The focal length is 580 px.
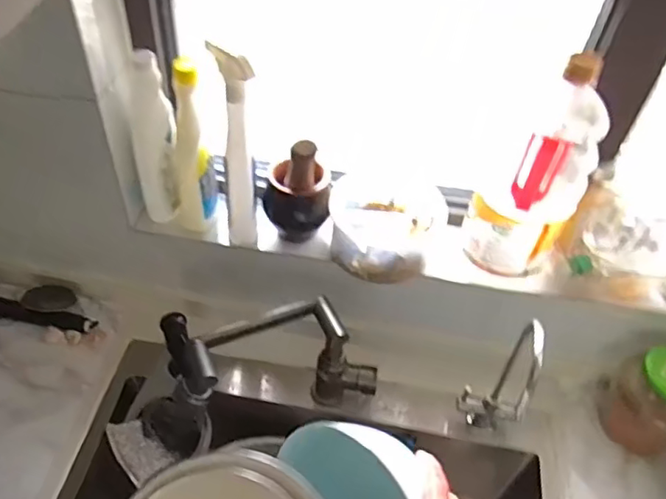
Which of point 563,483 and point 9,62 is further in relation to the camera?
point 563,483

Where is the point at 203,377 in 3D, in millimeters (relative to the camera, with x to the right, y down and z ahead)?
(-160, 158, 691)

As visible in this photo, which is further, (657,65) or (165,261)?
(165,261)

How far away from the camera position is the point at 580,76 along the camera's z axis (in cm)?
64.3

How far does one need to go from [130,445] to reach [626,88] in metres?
0.75

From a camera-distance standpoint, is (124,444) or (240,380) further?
(240,380)

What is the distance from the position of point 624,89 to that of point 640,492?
508 millimetres

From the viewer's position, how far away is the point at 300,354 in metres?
0.94

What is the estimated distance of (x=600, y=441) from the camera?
2.712ft

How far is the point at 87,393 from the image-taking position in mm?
806

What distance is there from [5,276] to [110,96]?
0.39 metres

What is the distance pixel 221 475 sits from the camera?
22.41 inches

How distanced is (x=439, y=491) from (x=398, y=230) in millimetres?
379

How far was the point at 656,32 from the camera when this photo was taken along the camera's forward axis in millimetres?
664

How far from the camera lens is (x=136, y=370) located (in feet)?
2.77

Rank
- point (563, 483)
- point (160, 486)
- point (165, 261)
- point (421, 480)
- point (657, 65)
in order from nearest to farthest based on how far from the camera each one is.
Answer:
1. point (160, 486)
2. point (421, 480)
3. point (657, 65)
4. point (563, 483)
5. point (165, 261)

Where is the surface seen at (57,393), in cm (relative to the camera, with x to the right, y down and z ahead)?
(-40.3, 21.0, 79.6)

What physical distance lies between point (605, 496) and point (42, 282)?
87.0cm

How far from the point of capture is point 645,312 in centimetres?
80.0

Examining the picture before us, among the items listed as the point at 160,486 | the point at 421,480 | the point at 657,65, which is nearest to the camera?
the point at 160,486

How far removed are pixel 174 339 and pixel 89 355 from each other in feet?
0.49

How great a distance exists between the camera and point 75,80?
0.64 meters

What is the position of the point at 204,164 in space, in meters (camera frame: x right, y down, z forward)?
(-0.173, -0.111, 0.771)
